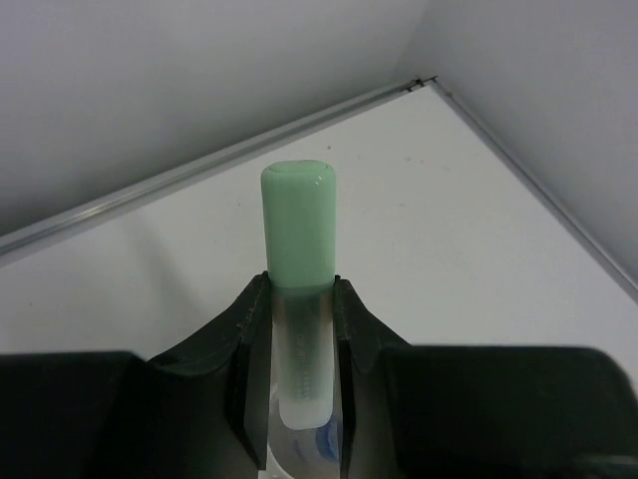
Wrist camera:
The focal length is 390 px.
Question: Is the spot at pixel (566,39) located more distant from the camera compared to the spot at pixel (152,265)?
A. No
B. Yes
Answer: B

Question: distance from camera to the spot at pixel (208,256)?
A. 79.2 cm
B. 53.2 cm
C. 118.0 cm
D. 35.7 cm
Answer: D

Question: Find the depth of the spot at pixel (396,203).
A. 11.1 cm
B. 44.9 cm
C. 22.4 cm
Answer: B

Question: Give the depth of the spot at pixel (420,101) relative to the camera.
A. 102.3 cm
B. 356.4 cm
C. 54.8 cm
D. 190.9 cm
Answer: C

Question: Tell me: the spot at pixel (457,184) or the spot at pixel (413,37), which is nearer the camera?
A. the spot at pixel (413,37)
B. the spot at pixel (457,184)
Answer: B

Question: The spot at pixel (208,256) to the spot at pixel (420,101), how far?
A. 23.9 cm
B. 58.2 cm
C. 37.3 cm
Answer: C

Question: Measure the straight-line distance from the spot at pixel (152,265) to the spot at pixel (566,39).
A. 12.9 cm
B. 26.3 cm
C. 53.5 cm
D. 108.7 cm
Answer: C

